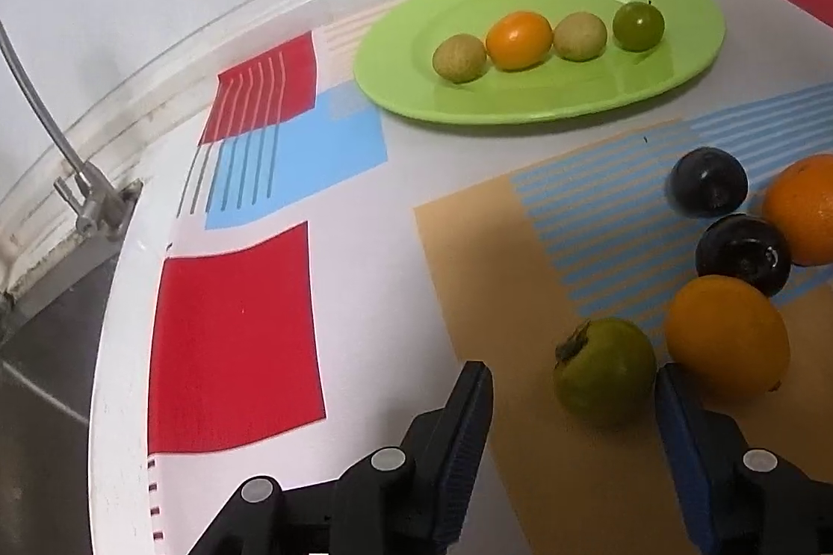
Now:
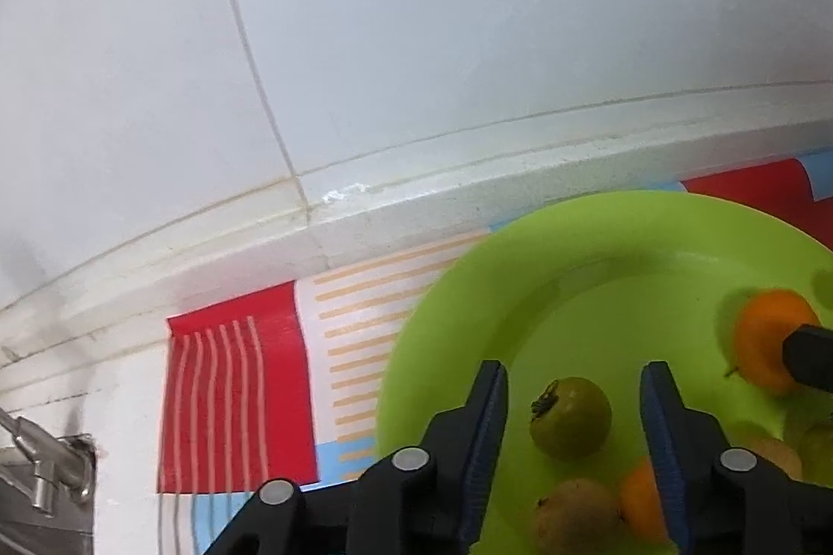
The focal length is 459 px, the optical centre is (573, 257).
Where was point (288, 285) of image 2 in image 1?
[307, 33]
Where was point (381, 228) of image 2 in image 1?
out of view
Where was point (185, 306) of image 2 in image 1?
[232, 63]
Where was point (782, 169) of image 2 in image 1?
out of view
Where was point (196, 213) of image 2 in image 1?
[248, 1]
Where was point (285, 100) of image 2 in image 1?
out of view
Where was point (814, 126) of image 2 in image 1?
out of view
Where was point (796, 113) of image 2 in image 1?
out of view
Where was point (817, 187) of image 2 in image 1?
out of view
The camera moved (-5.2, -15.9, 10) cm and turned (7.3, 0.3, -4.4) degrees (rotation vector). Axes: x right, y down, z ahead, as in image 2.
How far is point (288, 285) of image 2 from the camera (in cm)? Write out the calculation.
In image 1: (307, 33)
Lens distortion: too large to triangulate
Estimated depth ≈ 19.1 cm
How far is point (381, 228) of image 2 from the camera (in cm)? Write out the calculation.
In image 1: out of view, so can't triangulate
Estimated depth ≈ 19.8 cm
